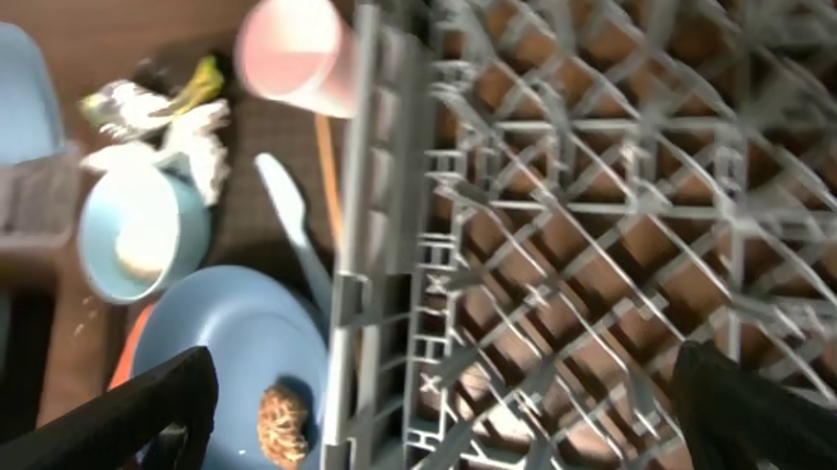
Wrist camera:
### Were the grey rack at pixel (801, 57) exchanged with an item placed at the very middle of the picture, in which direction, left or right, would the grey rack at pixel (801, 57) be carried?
Left.

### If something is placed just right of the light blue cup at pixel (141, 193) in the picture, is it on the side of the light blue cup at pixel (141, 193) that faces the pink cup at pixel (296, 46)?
Yes.

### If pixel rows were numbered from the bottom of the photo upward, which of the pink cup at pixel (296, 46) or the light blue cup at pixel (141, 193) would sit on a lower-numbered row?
The light blue cup.

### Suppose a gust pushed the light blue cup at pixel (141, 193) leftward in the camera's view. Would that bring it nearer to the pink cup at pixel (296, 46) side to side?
No.

